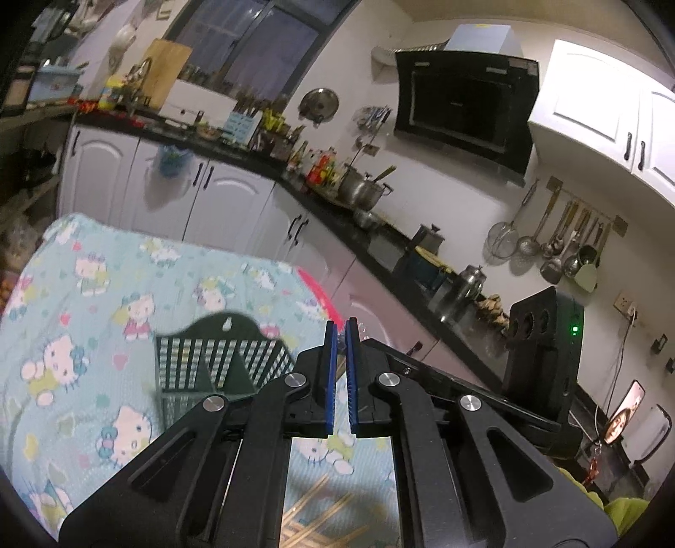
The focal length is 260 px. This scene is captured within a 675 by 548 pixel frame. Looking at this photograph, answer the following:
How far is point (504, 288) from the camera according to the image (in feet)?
3.103

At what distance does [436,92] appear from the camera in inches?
42.00

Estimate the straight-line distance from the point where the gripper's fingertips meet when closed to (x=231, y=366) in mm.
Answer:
242

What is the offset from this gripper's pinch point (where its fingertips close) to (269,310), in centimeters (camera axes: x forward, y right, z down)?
(44.2, -15.4, 6.1)

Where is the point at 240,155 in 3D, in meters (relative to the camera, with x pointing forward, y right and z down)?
(1.300, -0.549, -0.639)

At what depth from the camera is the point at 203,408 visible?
0.059 m

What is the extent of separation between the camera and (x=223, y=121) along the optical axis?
1.450m

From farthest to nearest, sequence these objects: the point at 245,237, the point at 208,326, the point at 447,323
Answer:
1. the point at 245,237
2. the point at 447,323
3. the point at 208,326

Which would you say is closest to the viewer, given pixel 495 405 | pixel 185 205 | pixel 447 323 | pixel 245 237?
pixel 495 405

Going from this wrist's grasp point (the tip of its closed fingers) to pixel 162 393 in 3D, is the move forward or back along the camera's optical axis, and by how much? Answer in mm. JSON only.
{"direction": "forward", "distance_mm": 56}

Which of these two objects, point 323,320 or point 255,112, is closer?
point 323,320

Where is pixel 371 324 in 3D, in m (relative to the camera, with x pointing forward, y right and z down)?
(0.759, 0.100, 0.167)

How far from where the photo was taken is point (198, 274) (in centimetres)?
54.0

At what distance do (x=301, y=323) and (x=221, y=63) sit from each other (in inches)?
73.66

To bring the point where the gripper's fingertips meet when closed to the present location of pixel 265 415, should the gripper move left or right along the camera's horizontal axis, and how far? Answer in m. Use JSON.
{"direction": "left", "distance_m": 0.019}

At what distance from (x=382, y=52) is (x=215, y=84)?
129.3 centimetres

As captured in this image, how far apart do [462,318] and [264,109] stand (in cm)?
180.0

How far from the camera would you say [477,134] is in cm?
97.5

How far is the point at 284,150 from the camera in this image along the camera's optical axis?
1.692 m

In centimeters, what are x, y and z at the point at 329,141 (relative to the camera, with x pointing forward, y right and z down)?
(192.4, -6.5, -102.7)

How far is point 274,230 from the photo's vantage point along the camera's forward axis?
1.319 meters

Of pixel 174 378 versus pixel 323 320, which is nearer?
pixel 174 378

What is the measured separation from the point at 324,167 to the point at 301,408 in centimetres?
171.8

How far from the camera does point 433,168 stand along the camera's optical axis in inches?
51.12

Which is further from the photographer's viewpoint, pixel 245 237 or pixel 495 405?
pixel 245 237

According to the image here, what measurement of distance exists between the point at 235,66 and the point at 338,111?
35.55 inches

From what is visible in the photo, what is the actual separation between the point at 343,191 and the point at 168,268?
971mm
